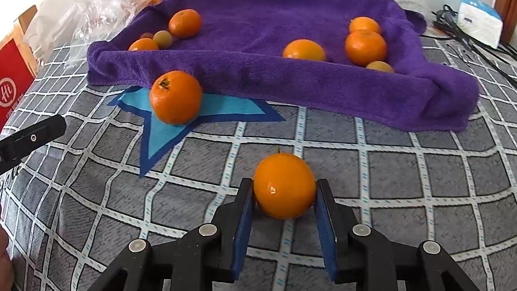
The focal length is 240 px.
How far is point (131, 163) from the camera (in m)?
0.15
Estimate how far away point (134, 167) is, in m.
0.14
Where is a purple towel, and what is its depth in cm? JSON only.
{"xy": [234, 57], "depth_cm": 16.5}
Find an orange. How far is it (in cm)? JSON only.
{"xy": [285, 183], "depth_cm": 10.3}
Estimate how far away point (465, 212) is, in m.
0.11
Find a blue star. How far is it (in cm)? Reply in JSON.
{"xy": [160, 136], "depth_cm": 16.3}
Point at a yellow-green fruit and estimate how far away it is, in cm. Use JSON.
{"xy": [378, 62], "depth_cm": 17.6}
